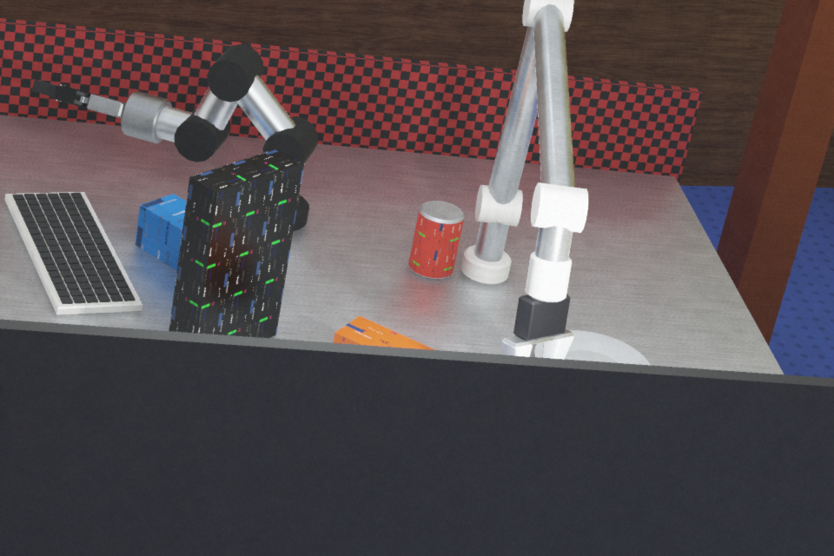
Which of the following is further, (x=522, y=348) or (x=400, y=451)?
(x=522, y=348)

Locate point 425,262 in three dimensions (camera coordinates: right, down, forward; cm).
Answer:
(1.3, -2.4, 336.2)

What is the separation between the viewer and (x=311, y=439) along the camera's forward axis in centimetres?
246.9

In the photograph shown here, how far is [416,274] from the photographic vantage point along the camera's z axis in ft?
11.095

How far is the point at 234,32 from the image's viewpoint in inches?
212.56

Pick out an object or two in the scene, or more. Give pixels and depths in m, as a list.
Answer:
- can [436,240]: 3.339 m

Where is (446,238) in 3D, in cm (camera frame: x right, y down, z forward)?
(4.7, -6.3, 333.9)

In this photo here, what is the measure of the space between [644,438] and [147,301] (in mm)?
939

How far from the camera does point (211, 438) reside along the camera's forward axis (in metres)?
2.447

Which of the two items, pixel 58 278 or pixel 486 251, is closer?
pixel 58 278

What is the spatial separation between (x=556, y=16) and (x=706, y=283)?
2.150ft

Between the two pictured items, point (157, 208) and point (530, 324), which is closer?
point (530, 324)

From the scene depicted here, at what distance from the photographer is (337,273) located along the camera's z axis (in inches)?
131.56

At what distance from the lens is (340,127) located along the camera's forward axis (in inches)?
147.12

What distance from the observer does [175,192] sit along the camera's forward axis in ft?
11.442

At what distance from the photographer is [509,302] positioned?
132.09 inches

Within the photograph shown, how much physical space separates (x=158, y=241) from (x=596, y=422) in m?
1.000

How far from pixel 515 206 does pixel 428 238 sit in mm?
148
